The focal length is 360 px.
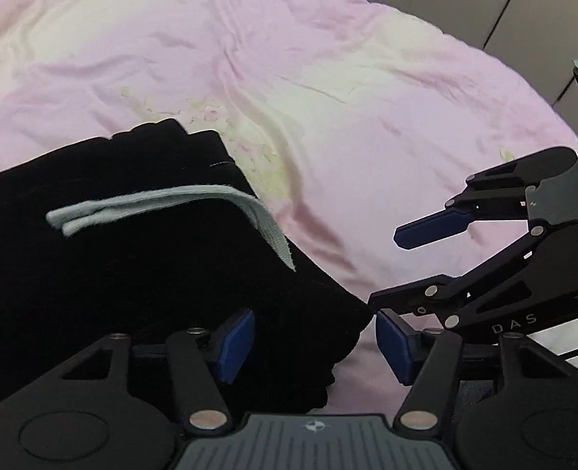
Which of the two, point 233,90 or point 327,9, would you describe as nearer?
point 233,90

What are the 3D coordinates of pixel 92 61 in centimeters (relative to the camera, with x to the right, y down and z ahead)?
(-22.7, -19.2, 32.9)

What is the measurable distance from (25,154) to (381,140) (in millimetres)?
330

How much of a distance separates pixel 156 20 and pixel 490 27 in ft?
4.625

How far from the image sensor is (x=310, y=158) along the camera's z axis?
0.288 metres

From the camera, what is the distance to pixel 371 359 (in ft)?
0.670

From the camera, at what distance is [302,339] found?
0.605 ft

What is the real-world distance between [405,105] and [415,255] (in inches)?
7.10

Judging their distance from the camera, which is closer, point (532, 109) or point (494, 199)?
point (494, 199)

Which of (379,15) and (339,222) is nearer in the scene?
(339,222)

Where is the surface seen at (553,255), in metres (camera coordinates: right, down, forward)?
(0.103, 0.009, 0.113)

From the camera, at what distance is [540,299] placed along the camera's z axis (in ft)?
0.352

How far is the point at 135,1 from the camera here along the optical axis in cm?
40.4

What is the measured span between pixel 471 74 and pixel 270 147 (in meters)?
0.296

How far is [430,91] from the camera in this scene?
1.193 ft

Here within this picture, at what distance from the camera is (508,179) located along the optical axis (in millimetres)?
166

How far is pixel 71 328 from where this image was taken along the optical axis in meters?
0.172

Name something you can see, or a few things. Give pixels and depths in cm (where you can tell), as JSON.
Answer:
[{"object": "black pants", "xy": [95, 282]}, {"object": "white drawstring", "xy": [159, 203]}, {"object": "pink bedspread", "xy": [313, 51], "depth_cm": 38.8}]
